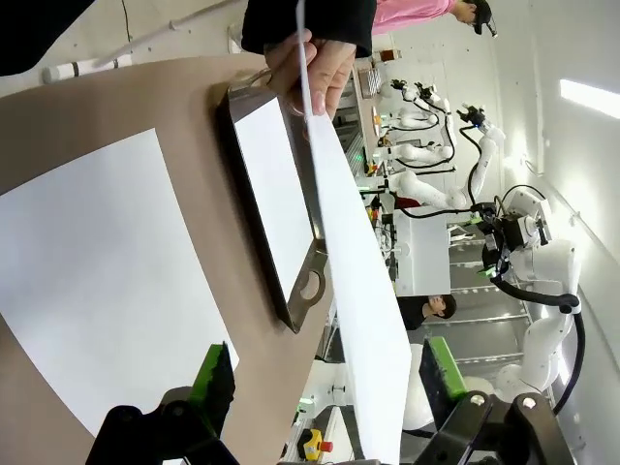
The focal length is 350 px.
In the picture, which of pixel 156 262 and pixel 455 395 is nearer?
pixel 455 395

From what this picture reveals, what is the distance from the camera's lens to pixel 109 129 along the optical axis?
25.1cm

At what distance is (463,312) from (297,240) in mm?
4107

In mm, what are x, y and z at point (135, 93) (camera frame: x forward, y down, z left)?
(278, -131, 160)

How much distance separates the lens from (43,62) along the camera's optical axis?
852mm

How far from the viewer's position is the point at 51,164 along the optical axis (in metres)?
0.20

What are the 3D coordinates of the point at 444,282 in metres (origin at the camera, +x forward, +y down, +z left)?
(2.206, 0.312, -0.907)

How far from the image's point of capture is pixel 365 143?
6.430 feet

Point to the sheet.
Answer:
[358,291]

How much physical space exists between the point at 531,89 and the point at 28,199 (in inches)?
182.90

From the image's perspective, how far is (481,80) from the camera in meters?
4.43

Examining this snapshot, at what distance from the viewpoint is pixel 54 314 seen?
0.19 metres

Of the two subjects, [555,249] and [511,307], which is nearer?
[555,249]

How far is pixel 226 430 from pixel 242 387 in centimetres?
6.5

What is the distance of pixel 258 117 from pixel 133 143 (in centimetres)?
26.5

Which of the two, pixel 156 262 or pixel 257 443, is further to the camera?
pixel 257 443

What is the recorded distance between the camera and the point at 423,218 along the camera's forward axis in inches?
91.00

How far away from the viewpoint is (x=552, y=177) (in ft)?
10.37
